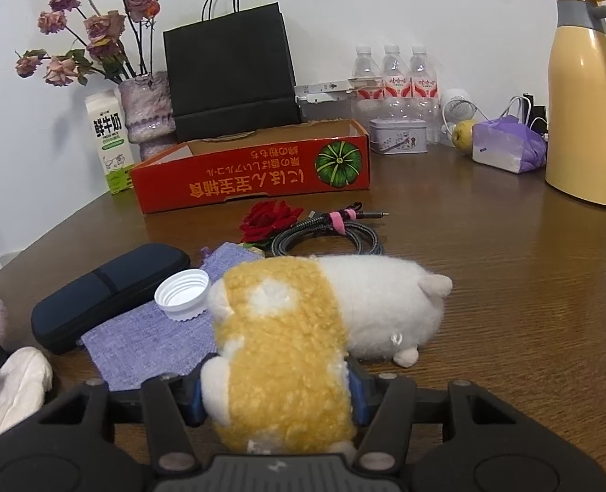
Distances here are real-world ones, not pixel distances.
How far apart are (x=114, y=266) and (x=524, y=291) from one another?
315 millimetres

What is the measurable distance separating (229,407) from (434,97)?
736 mm

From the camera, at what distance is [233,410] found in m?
0.090

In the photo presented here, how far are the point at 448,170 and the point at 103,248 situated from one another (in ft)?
1.660

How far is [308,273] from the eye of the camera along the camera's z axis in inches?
5.46

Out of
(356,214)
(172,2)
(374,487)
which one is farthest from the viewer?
(172,2)

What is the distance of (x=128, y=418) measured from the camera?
3.11 inches

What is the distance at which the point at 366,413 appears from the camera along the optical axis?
9.0 cm

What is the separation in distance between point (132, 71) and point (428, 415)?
2.518 ft

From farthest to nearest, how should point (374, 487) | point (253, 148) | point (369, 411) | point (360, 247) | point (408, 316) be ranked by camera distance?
point (253, 148) → point (360, 247) → point (408, 316) → point (369, 411) → point (374, 487)

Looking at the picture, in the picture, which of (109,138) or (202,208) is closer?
(202,208)

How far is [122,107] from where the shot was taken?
628 millimetres

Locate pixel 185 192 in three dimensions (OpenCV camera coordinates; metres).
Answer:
(-0.158, -0.074, 0.443)

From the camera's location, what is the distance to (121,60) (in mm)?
565

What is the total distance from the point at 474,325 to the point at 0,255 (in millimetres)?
1515

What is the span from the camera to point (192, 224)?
39.3 cm

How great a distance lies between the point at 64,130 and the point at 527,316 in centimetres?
106.9

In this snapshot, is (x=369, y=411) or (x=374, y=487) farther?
(x=369, y=411)

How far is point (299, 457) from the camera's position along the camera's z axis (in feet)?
0.179

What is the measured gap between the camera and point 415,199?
38.3 cm

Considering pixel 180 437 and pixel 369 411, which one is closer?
pixel 180 437

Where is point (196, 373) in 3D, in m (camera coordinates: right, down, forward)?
(-0.035, 0.042, 0.103)

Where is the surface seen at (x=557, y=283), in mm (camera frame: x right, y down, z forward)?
(196, 23, 208)
